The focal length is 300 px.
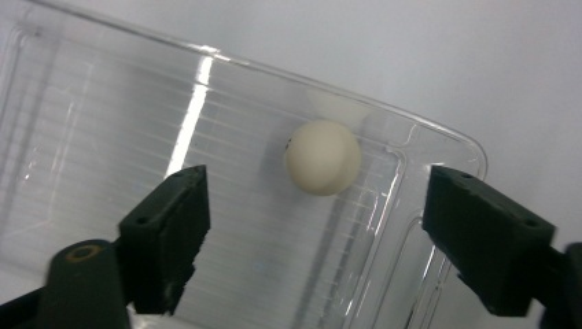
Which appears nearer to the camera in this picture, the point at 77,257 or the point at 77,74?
the point at 77,257

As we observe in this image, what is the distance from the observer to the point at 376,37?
0.185m

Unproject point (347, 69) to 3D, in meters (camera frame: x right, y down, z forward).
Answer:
(0.036, -0.060, 0.187)

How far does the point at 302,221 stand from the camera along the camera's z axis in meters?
0.194

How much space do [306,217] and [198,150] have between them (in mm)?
82

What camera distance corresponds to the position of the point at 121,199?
19.6 centimetres

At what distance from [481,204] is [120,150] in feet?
0.655

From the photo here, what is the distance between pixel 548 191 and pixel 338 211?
0.438ft

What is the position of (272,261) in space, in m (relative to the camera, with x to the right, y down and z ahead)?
(-0.012, 0.064, 0.197)

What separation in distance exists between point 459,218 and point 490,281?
1.8 cm

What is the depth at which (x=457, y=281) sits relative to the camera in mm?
194

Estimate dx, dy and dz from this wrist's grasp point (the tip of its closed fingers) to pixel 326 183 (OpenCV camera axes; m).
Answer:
(0.008, 0.002, 0.038)

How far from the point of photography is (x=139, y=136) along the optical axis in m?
0.192

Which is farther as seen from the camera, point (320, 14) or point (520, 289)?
point (320, 14)

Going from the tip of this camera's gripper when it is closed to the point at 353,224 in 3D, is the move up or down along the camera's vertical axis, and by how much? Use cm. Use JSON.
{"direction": "down", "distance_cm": 3.1}

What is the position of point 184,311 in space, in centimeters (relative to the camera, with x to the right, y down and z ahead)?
(-7.3, 10.1, 20.2)

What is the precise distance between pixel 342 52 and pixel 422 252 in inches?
5.47

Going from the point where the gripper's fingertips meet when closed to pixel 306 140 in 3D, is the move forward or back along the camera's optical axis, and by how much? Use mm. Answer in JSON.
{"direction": "forward", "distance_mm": 37}

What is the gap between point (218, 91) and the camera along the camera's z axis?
19.0 centimetres

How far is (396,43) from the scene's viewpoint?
0.607 ft

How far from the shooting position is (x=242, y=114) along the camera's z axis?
19.0 cm

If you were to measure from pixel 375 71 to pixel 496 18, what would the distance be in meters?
0.080

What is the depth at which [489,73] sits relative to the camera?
0.184 meters

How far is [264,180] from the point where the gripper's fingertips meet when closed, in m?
0.083
